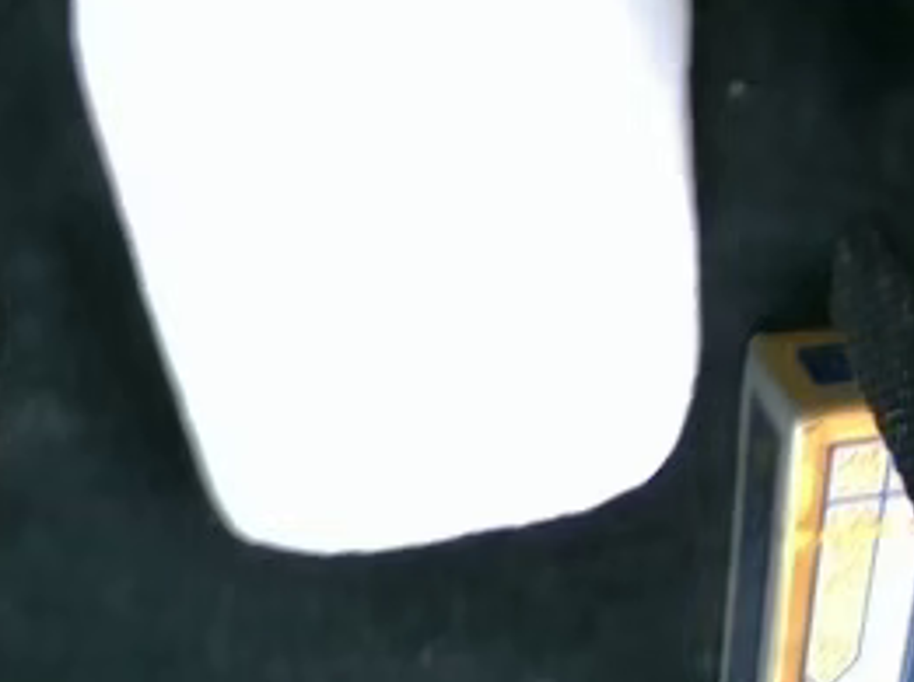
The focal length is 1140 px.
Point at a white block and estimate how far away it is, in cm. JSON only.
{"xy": [393, 159], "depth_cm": 11.3}
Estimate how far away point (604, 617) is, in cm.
16.9
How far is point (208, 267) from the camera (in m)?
0.117
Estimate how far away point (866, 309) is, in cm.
11.2
